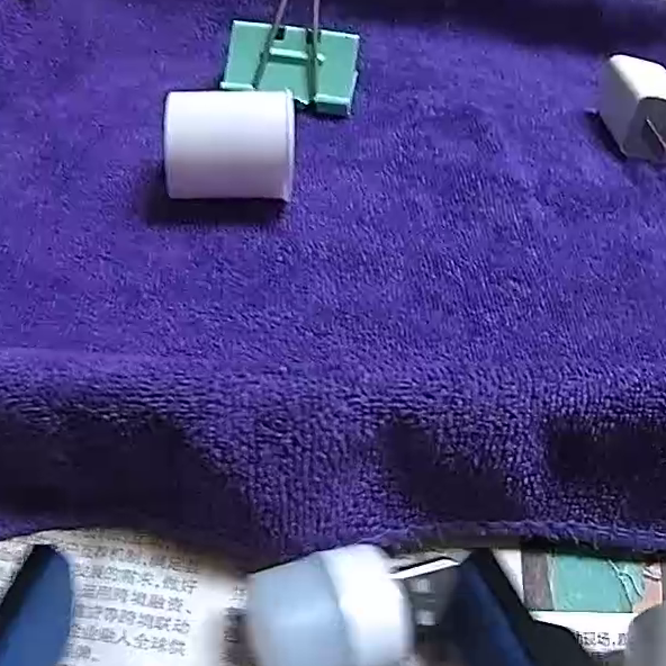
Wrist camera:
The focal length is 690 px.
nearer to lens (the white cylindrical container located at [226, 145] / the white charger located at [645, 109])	the white cylindrical container
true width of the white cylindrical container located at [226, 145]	1.2 in
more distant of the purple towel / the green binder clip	the green binder clip
